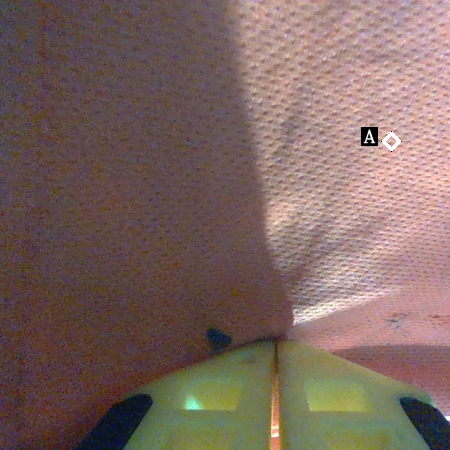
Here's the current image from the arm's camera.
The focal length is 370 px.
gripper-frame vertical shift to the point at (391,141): 5 cm up
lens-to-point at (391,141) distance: 8 cm
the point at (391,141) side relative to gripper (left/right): right
